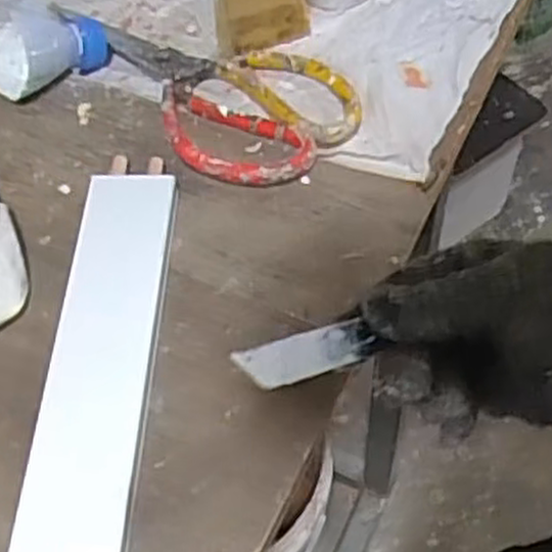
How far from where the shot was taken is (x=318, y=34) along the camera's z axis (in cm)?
53.4

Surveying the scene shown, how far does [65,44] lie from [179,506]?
28.7 cm

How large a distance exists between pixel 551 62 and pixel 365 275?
139.5 centimetres

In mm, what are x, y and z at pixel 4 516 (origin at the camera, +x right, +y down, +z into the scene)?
(-118, 105, 363)

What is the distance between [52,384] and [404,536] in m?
0.882

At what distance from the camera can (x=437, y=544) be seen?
1172 millimetres

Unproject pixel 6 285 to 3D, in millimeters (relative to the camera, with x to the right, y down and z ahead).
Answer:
(-134, 5, 412)

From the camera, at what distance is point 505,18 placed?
1.752 feet

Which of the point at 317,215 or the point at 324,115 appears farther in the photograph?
the point at 324,115

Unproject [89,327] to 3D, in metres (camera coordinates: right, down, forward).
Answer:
(-0.093, 0.026, 0.410)

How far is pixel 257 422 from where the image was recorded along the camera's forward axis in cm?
38.3

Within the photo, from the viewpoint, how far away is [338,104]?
0.496 m

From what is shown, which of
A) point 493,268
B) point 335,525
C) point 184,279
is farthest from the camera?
point 335,525

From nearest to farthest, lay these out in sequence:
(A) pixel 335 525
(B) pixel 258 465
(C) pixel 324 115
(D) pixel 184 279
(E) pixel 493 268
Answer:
(E) pixel 493 268 → (B) pixel 258 465 → (D) pixel 184 279 → (C) pixel 324 115 → (A) pixel 335 525

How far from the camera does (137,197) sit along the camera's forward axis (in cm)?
43.9

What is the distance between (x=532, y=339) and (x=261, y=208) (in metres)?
0.177

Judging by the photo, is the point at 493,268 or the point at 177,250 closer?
the point at 493,268

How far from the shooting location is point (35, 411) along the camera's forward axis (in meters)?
0.392

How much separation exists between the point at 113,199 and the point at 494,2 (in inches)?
11.77

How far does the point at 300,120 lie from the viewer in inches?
18.49

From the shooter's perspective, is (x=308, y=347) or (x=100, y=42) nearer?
(x=308, y=347)

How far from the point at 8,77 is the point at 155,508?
0.958ft

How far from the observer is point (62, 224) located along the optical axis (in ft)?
1.466
